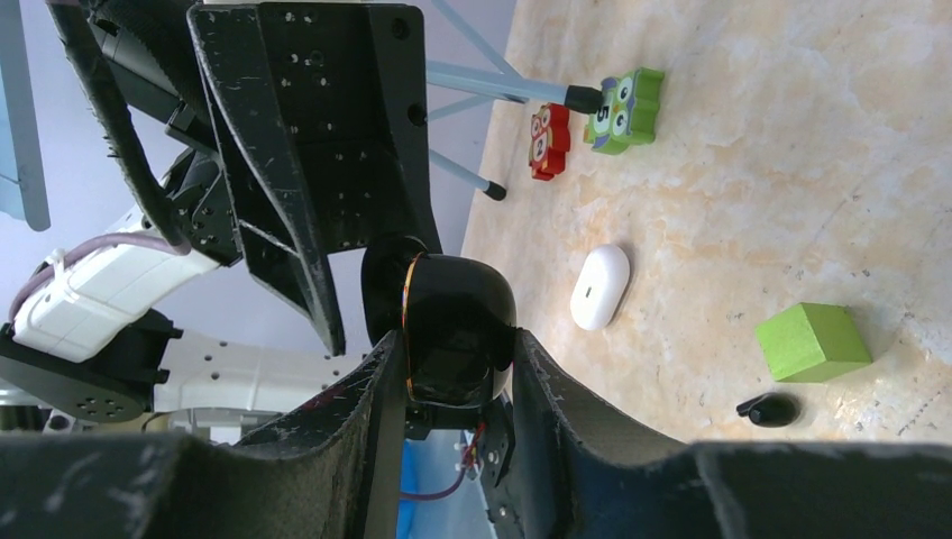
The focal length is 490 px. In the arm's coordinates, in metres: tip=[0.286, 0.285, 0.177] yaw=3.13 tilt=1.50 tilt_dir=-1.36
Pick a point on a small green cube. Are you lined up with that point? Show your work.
Small green cube: at (811, 343)
Where the gripper would land, going straight down: (806, 378)
Gap right in the picture ≈ 0.011 m
Gap up in the picture ≈ 0.010 m
Picture right, in the arm's axes = (cos(yaw), sin(yaw)) = (cos(3.13), sin(3.13)) = (-1.000, 0.012)
Picture up, in the arm's axes = (-sin(yaw), cos(yaw)) = (-0.012, -1.000)
Move = gap right * picture right + gap up * picture up = 0.011 * (-1.000, 0.012) + 0.010 * (-0.012, -1.000) = (-0.011, -0.010) m
Target = tip + move = (0.286, 0.285) + (-0.011, -0.010) = (0.275, 0.275) m
Distance to move = sqrt((-0.011)^2 + (-0.010)^2) = 0.015 m
Lined up (within 0.02 m)? 0.015 < 0.02, so yes
